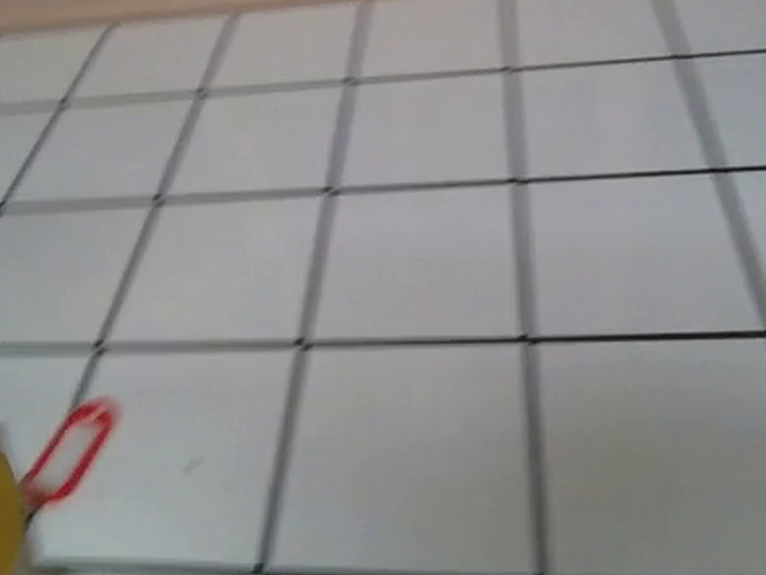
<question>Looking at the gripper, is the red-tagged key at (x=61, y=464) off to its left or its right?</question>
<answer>Left</answer>
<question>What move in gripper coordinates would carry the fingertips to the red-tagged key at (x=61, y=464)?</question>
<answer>135 mm left, 170 mm down, 172 mm forward</answer>
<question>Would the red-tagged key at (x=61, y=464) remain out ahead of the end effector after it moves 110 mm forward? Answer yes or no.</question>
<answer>Yes</answer>
